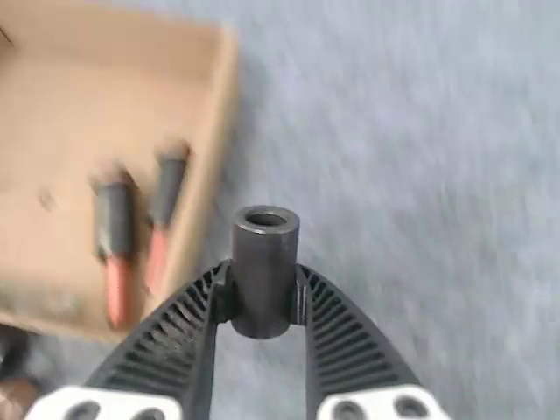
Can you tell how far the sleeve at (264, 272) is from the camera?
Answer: 4.3 in
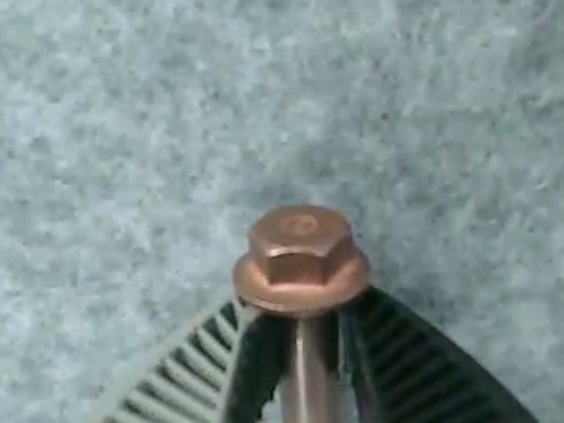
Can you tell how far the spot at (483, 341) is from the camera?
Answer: 4.9 in
